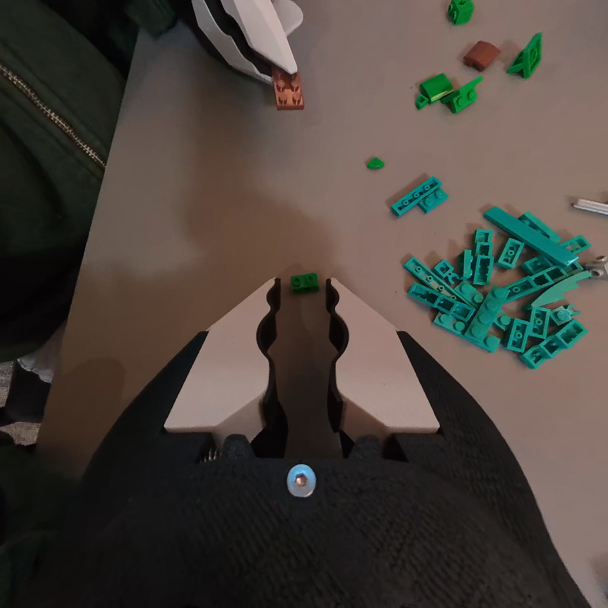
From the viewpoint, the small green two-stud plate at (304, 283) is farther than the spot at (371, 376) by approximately 76 millimetres.
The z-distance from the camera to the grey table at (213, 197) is 187 millimetres.
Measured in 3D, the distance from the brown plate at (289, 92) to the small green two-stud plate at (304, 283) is 111 millimetres.
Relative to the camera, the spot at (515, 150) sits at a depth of 158 millimetres.
